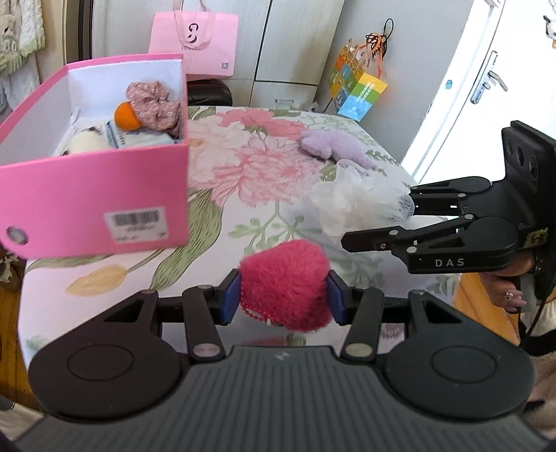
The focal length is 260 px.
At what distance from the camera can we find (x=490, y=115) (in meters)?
0.693

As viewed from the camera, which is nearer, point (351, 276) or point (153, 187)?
point (153, 187)

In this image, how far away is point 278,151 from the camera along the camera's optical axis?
380mm

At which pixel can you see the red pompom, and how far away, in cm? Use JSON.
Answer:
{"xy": [285, 283], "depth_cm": 13.2}

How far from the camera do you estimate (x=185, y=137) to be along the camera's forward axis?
0.162 m

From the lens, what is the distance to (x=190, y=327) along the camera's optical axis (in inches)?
2.75

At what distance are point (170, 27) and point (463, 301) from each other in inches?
70.70

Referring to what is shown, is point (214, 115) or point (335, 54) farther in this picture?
point (335, 54)

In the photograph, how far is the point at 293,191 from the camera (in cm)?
32.3

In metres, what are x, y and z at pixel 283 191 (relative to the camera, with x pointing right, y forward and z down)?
(0.003, 0.319, -0.029)

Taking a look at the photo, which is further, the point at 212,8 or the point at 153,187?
the point at 212,8

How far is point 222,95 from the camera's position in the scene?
84.1 centimetres

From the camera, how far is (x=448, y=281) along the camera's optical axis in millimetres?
269

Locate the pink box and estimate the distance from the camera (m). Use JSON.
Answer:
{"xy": [94, 194], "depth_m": 0.148}

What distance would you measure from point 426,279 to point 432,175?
778 mm

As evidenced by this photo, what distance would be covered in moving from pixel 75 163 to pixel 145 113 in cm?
18.1

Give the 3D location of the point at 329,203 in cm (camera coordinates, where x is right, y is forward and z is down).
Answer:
(4.2, 22.0, -1.0)

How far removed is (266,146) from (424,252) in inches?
11.41

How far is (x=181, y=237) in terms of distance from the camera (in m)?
0.216
